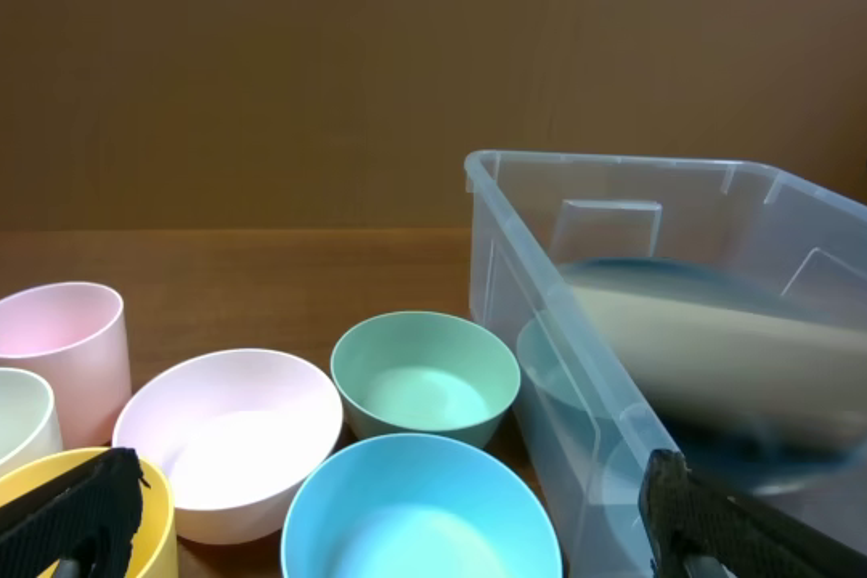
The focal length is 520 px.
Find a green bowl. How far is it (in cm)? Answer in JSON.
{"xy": [427, 378], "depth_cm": 38.2}
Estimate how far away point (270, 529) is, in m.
0.255
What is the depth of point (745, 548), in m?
0.068
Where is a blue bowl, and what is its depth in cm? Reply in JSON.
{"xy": [413, 508], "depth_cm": 27.8}
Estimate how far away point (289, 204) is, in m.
0.597
